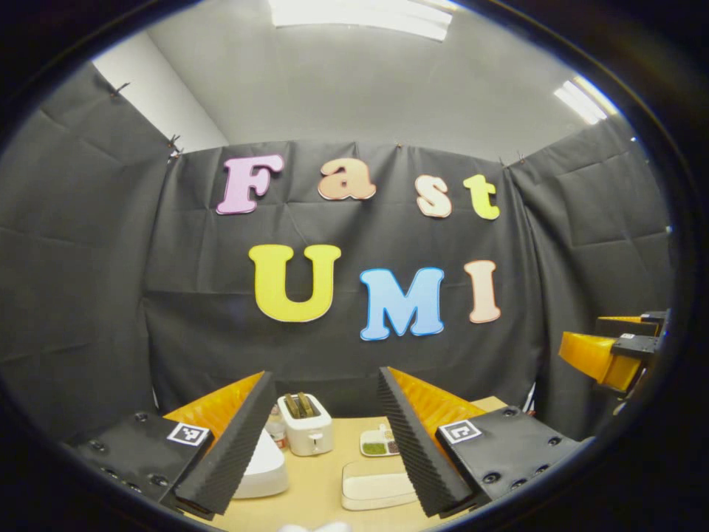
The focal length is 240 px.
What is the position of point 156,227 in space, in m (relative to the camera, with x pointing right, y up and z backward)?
(-0.920, 0.214, -0.810)

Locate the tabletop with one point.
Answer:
(316,485)

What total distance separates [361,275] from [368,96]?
2.02 metres

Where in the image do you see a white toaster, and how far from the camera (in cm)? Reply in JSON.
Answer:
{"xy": [306, 431], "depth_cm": 48.9}

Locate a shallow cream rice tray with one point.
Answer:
(377,489)

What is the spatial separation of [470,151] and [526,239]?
1.92 meters

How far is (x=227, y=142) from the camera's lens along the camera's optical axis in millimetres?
2217

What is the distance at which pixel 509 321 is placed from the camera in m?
0.90

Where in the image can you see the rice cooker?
[265, 465]

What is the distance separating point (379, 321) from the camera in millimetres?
902

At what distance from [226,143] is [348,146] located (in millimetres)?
2170

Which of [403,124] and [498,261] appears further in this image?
[403,124]

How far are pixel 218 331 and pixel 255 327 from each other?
16.2 centimetres

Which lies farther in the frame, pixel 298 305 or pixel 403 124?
pixel 403 124

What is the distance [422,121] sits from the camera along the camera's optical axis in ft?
6.34

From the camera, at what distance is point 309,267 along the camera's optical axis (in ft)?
2.99

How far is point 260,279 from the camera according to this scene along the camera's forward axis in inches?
33.86

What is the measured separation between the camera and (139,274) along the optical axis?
0.72m

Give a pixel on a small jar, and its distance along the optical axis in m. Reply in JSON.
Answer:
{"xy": [274, 431], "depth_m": 0.494}

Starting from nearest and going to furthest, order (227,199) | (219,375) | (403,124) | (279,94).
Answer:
(219,375), (227,199), (279,94), (403,124)

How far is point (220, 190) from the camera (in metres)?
0.91

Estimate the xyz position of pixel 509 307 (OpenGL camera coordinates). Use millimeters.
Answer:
(739, -211, -928)
